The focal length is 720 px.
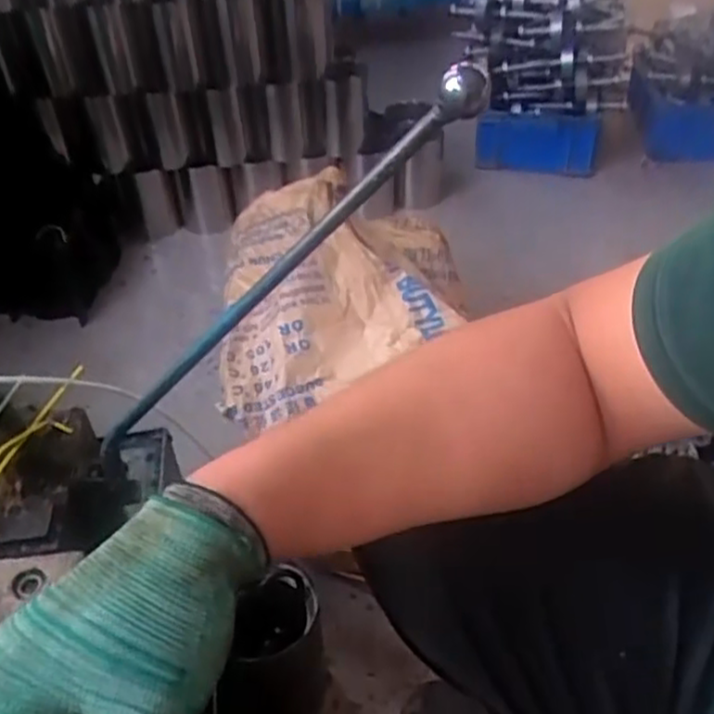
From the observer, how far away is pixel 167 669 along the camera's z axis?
26.5cm

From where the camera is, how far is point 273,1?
4.632 feet

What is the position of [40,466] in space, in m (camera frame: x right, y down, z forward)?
(-0.269, 0.093, 0.614)

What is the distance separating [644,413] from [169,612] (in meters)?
0.265

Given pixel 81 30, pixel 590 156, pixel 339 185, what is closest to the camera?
pixel 339 185

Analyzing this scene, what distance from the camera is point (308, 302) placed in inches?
37.30

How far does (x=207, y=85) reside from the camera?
1.528 meters

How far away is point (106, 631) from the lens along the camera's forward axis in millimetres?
263

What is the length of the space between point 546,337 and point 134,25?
1277 mm

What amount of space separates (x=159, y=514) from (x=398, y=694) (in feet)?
2.090

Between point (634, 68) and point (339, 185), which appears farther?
point (634, 68)

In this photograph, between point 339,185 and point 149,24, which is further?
point 149,24

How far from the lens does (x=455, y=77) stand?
396mm

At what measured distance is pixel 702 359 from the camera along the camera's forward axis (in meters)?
0.325

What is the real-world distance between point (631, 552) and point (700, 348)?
19.8 centimetres

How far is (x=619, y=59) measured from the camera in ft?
5.815

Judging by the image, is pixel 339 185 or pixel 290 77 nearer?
pixel 339 185

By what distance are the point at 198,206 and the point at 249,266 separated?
63.5 cm

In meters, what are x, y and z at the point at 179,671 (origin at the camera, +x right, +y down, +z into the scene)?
(-0.066, 0.116, 0.267)

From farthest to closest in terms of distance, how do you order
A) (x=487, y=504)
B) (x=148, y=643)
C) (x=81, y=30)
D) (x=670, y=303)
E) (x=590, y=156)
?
(x=590, y=156) > (x=81, y=30) > (x=487, y=504) > (x=670, y=303) > (x=148, y=643)

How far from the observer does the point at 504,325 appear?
399 mm

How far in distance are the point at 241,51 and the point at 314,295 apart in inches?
31.19

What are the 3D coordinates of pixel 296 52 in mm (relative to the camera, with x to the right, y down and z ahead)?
(-129, -644, 1528)
